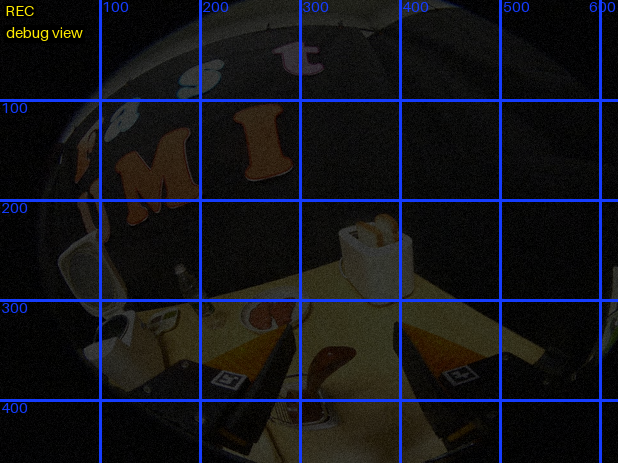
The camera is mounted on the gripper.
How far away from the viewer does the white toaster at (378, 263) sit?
It's about 367 mm away.
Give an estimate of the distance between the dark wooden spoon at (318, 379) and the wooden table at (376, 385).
Just about 170 mm.
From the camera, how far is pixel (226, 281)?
About 708 mm from the camera.
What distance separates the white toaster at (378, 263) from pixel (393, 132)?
I'd say 631 mm.
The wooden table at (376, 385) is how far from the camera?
214 mm.
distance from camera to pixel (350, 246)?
Depth: 441 mm.
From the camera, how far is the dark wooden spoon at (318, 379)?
Roughly 133 mm from the viewpoint.
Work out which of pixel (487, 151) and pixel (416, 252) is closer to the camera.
Pretty sure it's pixel (487, 151).
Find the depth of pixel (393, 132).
Somewhere near 676 mm.
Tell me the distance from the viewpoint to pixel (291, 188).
The camera is 677 mm from pixel (291, 188).
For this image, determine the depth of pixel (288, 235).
I'd estimate 714 mm.
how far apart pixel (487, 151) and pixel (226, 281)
1016 mm
